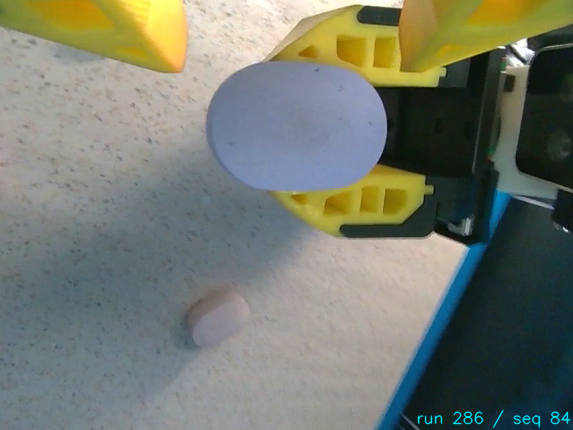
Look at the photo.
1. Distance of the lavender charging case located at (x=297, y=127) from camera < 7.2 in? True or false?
True
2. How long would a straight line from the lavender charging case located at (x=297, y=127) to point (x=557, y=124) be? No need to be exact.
It's about 3 in.
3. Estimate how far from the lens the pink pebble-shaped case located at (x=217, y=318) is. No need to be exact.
Estimated at 15 in.
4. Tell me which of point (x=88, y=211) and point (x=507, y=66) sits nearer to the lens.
Looks like point (x=507, y=66).
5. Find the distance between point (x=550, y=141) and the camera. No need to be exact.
About 5 in.
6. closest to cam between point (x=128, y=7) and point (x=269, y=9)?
Point (x=128, y=7) is the nearer one.
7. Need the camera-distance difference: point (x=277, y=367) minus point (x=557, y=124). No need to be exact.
Point (x=277, y=367) is 14 in farther back.
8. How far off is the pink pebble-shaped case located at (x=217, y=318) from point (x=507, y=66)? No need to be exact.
Just about 12 in.
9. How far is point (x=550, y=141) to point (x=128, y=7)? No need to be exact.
It's about 5 in.
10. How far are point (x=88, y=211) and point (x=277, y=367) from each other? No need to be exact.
It comes to 11 in.
